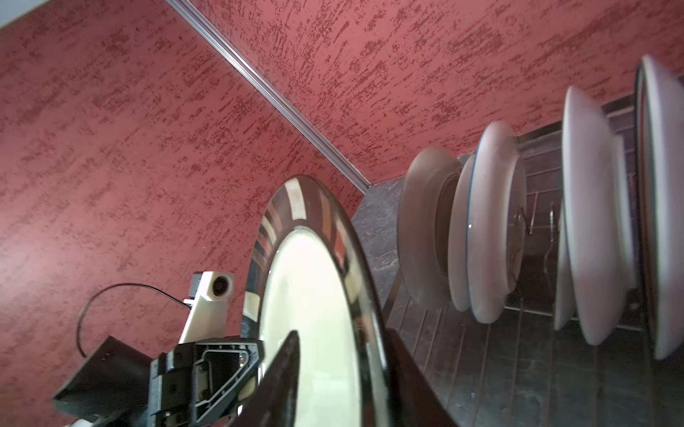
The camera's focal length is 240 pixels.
Q: how much do i slide the jaws over and up or down so they're lined up on the pale white plate seen at (595, 174)
Answer in a sentence.
A: Pointing the fingers straight at the pale white plate seen at (595, 174) calls for a shift of 15.5 cm to the right and 4.0 cm up.
Q: Project the fingertip-to-pale white plate seen at (595, 174) vector onto the approach axis: how long is it? Answer in a sentence.
A: The along-axis distance from the fingertips to the pale white plate seen at (595, 174) works out to 7.3 cm.
